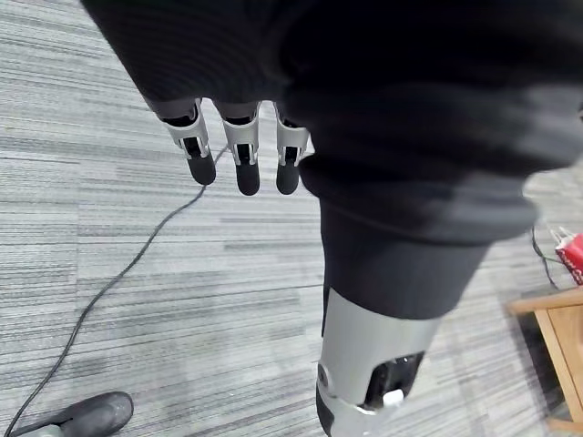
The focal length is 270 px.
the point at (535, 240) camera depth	125 centimeters.
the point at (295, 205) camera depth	78 centimeters.
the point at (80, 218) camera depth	59 centimeters.
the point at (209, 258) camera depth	64 centimeters.
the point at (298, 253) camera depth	73 centimeters.
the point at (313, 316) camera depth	69 centimeters.
